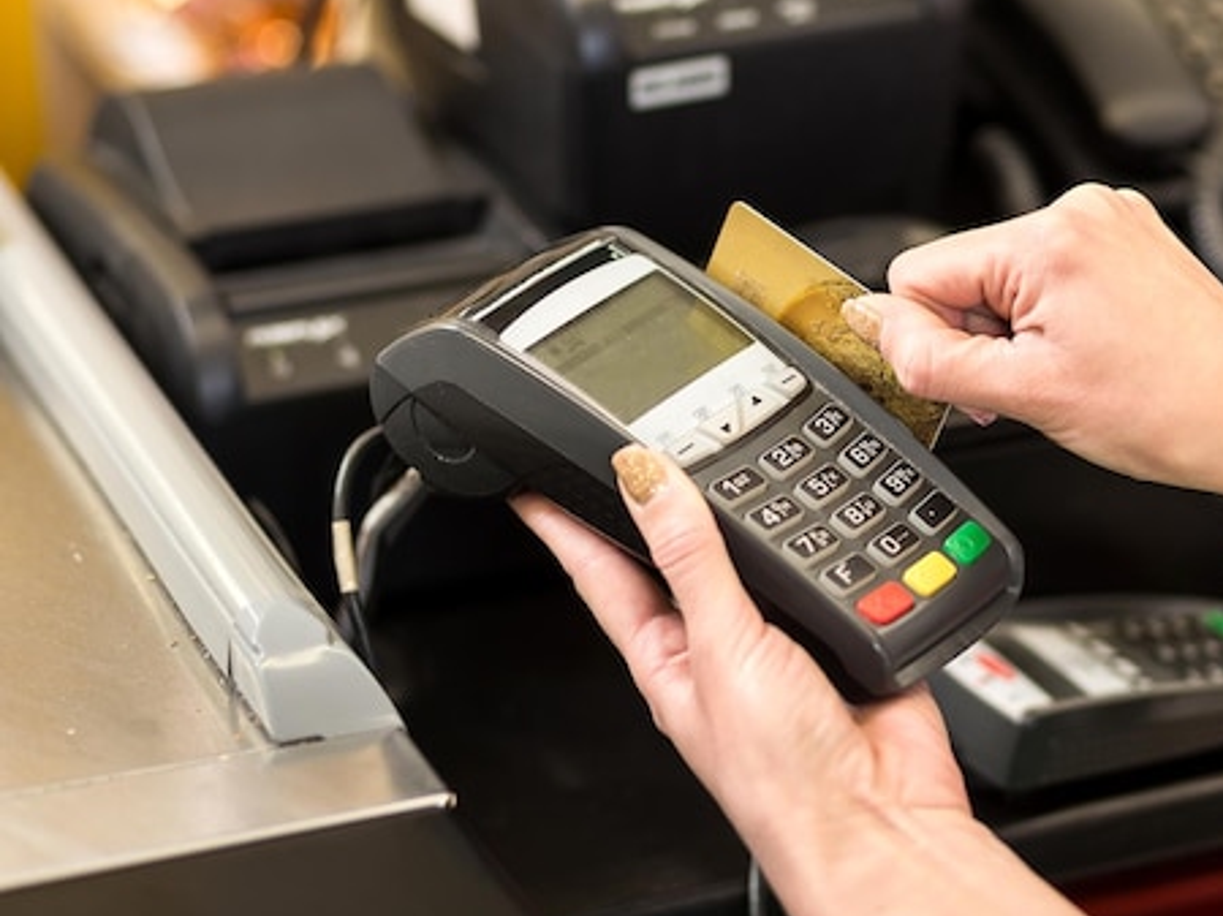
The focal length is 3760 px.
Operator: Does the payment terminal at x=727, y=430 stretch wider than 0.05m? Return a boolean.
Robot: True
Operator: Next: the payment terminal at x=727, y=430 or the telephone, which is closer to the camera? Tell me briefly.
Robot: The payment terminal is closer to the camera.
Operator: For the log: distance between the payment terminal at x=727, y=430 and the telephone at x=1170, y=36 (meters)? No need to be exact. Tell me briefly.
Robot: The distance is about 0.37m.
